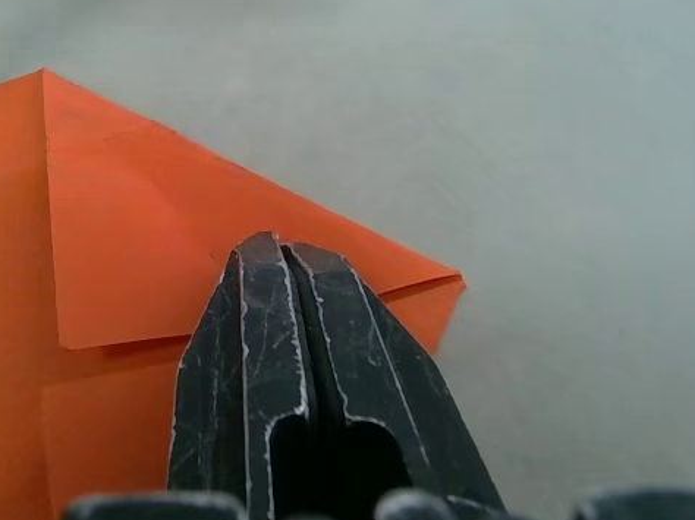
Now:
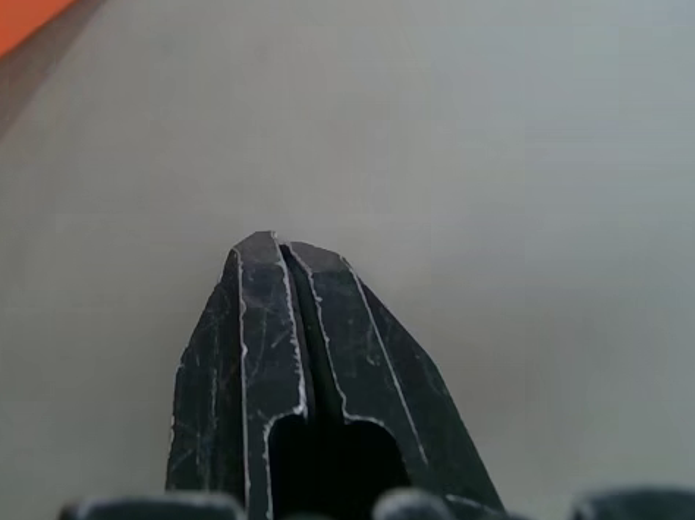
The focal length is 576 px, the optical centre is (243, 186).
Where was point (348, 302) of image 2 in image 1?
on the gripper
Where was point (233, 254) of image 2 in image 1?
on the gripper
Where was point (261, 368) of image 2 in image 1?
on the gripper
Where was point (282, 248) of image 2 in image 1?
on the gripper
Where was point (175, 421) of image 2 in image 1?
on the gripper
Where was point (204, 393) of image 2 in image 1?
on the gripper
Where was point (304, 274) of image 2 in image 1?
on the gripper
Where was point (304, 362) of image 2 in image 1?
on the gripper
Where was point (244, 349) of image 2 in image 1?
on the gripper
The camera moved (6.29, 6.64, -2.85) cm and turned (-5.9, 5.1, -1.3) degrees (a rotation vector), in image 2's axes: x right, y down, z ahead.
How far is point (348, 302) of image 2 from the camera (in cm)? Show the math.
In image 1: it moves with the camera, so can't triangulate
Estimated depth ≈ 7.1 cm
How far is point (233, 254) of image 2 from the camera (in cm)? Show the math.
In image 1: it moves with the camera, so can't triangulate
Estimated depth ≈ 8.5 cm
